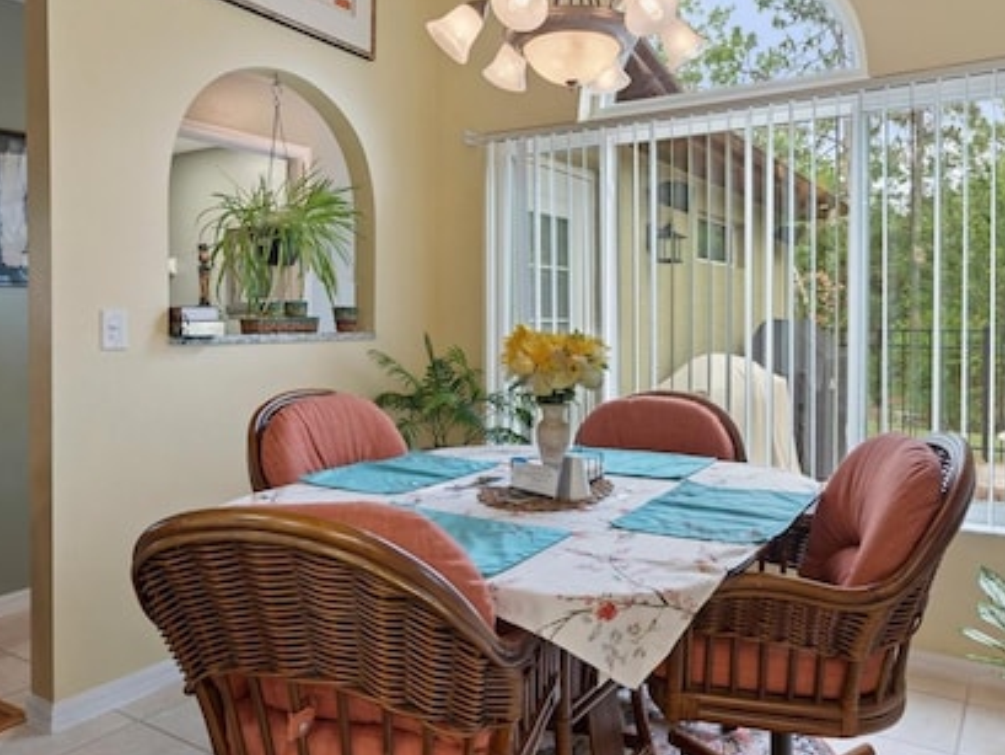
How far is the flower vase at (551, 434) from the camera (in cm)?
209.2
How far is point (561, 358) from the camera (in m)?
1.95
